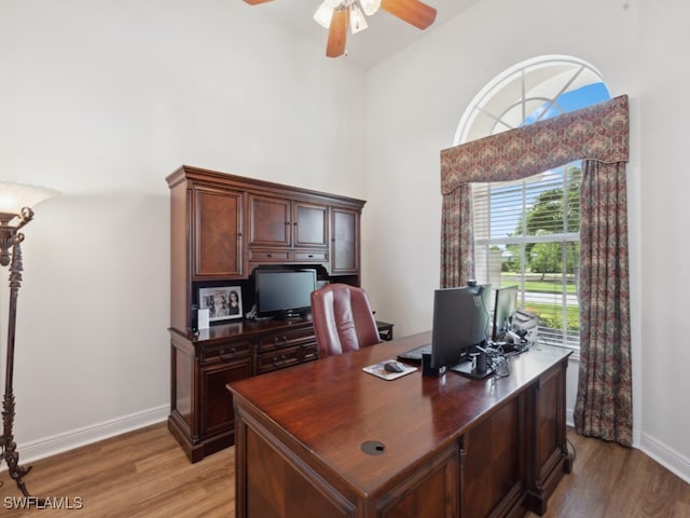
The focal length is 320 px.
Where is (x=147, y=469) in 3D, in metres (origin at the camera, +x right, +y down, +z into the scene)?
(-1.30, 1.38, 2.10)

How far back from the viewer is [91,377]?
244cm

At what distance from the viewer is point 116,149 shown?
2.55 meters

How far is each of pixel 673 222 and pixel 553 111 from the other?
4.47ft

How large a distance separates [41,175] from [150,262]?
35.9 inches

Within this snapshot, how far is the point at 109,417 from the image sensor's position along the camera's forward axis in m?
2.50

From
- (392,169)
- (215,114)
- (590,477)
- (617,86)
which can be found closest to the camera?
(590,477)

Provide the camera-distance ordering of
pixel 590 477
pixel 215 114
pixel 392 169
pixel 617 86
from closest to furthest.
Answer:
pixel 590 477 → pixel 617 86 → pixel 215 114 → pixel 392 169

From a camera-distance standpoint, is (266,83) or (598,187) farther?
(266,83)

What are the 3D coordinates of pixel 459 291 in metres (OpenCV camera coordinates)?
(0.57, 0.16, 1.60)

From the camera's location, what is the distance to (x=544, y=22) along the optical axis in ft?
9.25

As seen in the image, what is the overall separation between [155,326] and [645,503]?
353 cm

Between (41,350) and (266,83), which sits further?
(266,83)

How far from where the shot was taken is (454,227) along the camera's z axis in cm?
337

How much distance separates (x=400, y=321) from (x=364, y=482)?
321cm

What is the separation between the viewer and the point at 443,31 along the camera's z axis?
3588mm

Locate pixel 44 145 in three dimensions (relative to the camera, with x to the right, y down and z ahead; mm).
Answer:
(-2133, -808, 2271)

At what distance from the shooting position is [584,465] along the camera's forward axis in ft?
7.01

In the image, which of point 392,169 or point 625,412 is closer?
point 625,412

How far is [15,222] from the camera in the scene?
86.6 inches

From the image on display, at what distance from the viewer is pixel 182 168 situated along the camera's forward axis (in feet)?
7.67

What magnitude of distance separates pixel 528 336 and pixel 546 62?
250 cm

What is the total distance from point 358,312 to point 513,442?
1.17 metres
